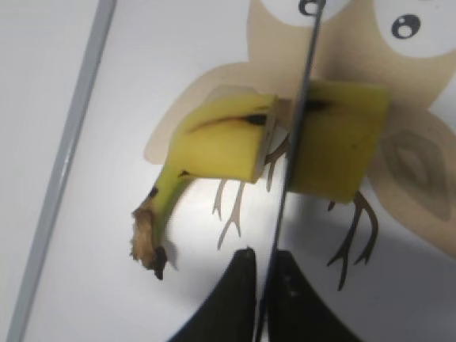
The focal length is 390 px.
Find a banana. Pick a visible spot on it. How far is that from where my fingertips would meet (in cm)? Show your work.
Where the fingertips would meet: pixel (262, 282), depth ≈ 12.0 cm
Banana: pixel (222, 138), depth ≈ 14.0 cm
Ahead = object depth - fingertip depth = 14.0 - 12.0 = 2.0 cm
Right of the fingertips ≈ -1.4 cm
Down from the fingertips ≈ -4.6 cm
Straight-line distance = sqrt(ahead^2 + right^2 + down^2) = sqrt(2.0^2 + (-1.4)^2 + (-4.6)^2) = 5.2 cm
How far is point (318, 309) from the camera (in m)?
0.086
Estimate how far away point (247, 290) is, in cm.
9.3
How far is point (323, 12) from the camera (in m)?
0.160
